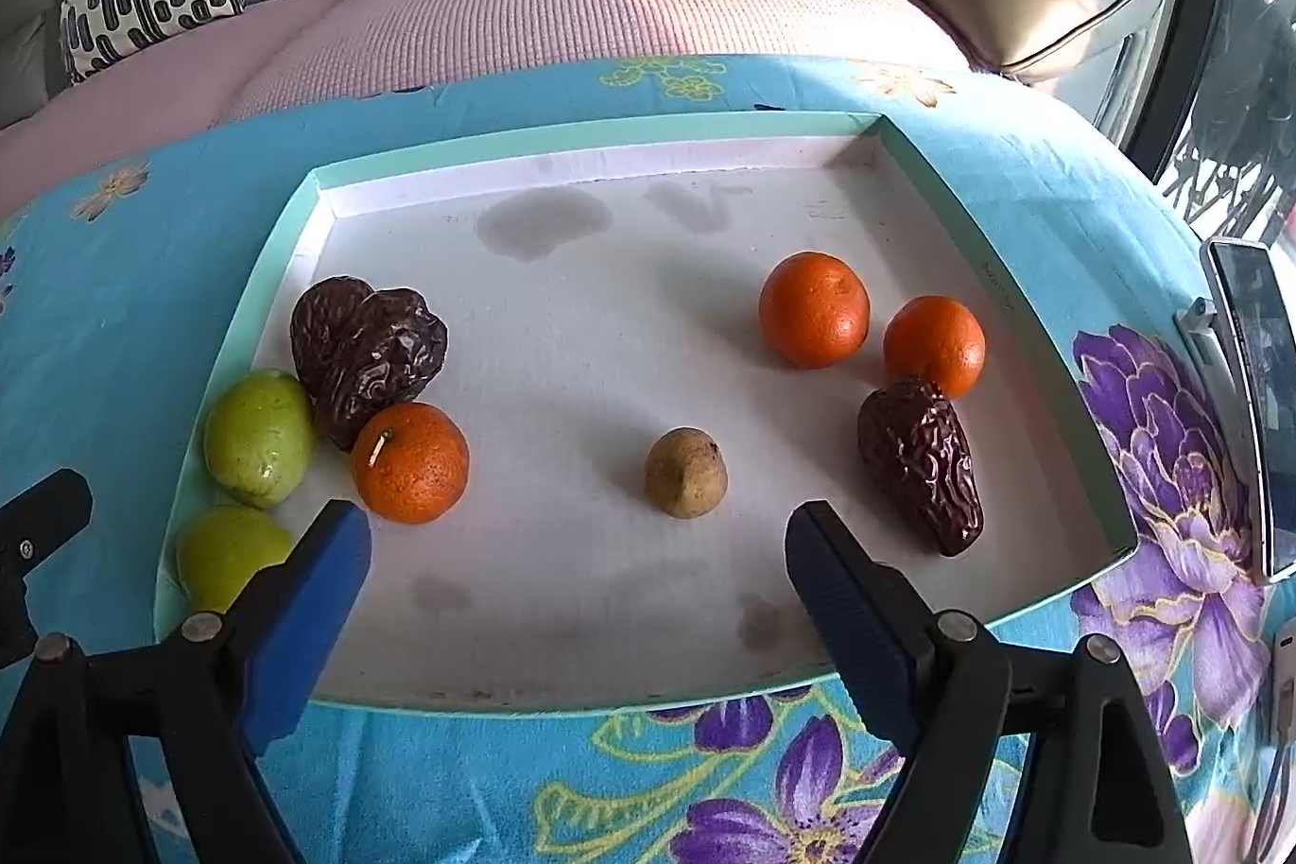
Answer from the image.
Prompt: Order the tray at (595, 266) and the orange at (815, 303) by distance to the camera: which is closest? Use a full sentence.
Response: Between the tray at (595, 266) and the orange at (815, 303), the one that comes first in depth is the orange.

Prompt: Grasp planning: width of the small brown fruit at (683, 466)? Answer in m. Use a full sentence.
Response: Measured across, the small brown fruit at (683, 466) comes to 0.023 m.

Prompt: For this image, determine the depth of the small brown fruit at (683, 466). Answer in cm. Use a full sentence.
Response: Relative to the camera, the small brown fruit at (683, 466) sits at a depth of 15.1 cm.

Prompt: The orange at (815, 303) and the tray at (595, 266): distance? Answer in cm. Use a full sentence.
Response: The straight-line distance between the orange at (815, 303) and the tray at (595, 266) is 9.3 cm.

